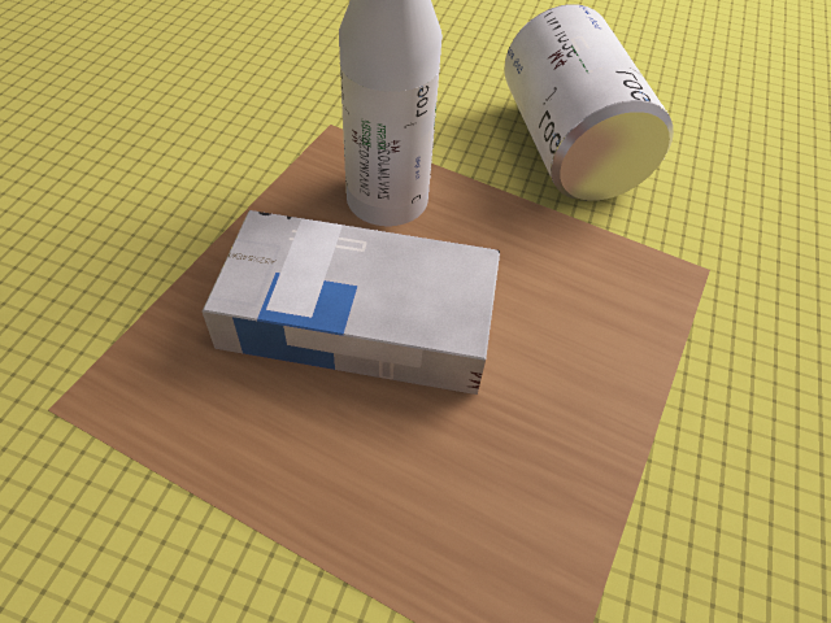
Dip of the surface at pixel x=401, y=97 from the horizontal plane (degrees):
90 deg
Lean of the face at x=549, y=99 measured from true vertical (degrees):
30 deg
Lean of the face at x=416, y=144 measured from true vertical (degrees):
0 deg
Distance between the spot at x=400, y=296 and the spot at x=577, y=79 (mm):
171 mm
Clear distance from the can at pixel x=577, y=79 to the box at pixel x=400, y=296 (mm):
76 mm
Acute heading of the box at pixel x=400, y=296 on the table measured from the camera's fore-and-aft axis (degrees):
84 deg
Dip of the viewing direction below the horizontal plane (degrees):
53 deg
